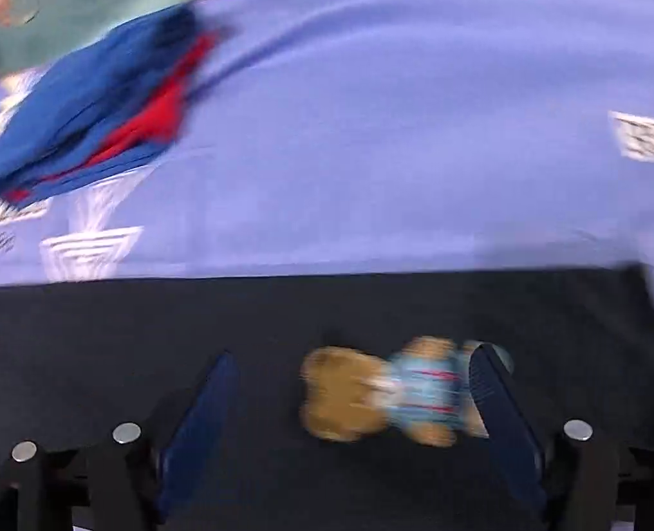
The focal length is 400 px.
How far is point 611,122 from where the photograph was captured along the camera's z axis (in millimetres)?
178

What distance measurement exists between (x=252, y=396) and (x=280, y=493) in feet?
0.14

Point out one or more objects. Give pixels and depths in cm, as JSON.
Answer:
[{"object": "pants", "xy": [297, 345], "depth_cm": 16.6}]

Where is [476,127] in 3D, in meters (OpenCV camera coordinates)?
(0.079, -0.074, 0.193)

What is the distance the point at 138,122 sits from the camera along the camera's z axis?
24.9 cm

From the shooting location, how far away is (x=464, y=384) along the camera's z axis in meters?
0.14

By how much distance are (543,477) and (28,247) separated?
0.33 m

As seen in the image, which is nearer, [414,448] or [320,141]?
[414,448]

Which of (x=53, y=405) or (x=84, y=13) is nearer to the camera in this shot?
(x=53, y=405)

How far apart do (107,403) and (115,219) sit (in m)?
0.12

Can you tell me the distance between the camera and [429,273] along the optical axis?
16.8cm

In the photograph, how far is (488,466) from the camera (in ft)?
0.41

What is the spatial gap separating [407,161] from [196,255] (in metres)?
0.12

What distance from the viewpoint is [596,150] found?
174 mm

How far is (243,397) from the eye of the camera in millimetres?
158

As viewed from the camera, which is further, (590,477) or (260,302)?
(260,302)

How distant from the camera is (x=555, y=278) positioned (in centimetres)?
15.3

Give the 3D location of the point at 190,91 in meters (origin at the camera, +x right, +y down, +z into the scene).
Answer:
(-0.102, -0.126, 0.261)
